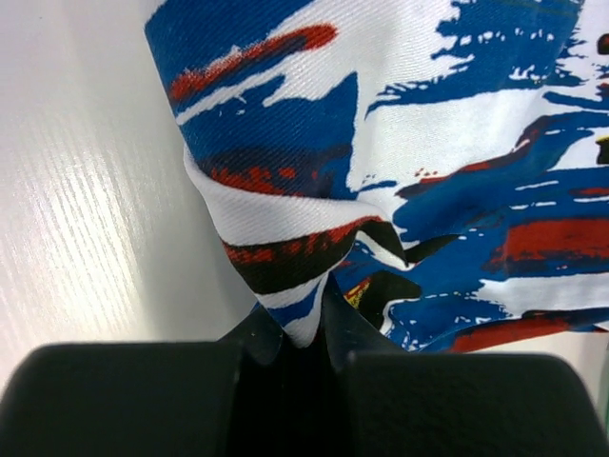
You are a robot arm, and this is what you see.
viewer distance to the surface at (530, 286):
24.1 cm
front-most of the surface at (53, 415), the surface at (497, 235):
the surface at (53, 415)
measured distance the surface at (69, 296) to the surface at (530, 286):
27.0 cm
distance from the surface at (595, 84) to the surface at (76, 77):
26.5 cm
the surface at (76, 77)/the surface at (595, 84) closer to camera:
the surface at (76, 77)
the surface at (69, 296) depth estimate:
18.7 cm
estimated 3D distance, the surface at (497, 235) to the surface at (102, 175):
22.0 cm
